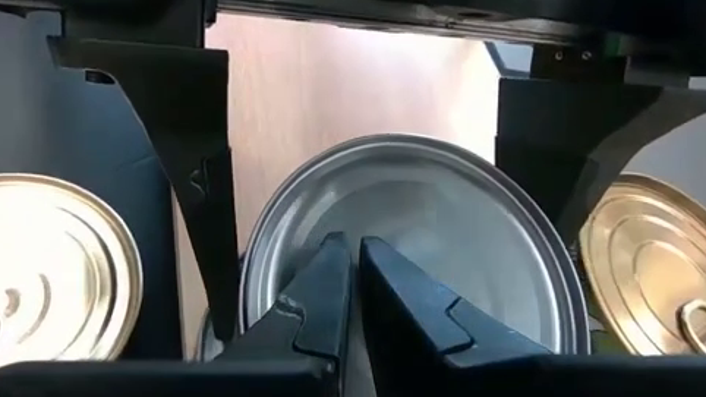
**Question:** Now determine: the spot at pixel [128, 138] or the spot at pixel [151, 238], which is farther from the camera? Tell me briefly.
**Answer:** The spot at pixel [128, 138] is farther.

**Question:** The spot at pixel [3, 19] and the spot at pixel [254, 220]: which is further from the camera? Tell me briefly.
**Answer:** The spot at pixel [3, 19] is further away.

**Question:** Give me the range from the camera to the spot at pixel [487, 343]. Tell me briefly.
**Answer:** I'd say 2.5 in.

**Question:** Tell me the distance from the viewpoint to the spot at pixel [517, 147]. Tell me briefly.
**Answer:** The camera is 5.6 in from the spot at pixel [517, 147].

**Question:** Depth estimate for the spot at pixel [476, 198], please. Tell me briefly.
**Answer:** 4.9 in or so.

